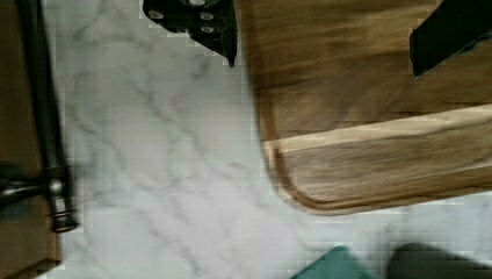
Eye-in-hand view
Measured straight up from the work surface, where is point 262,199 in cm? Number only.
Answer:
0.0
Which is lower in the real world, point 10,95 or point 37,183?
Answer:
point 10,95
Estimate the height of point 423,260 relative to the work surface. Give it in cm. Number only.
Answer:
4.1
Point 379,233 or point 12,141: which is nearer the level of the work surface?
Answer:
point 379,233
